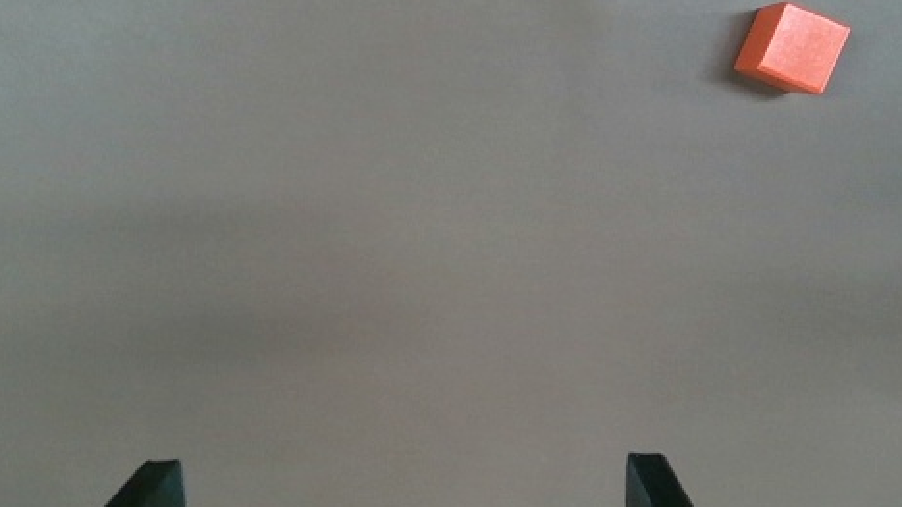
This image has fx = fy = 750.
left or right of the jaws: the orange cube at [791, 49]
right
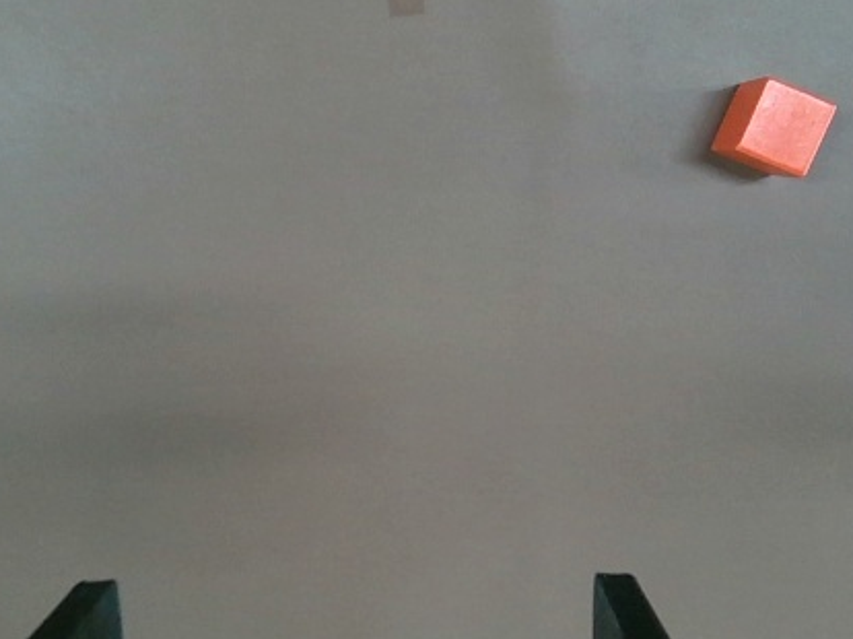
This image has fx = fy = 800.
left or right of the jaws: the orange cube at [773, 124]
right
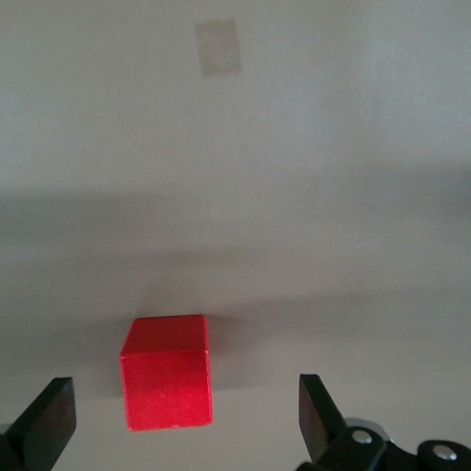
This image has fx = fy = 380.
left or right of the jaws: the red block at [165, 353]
left
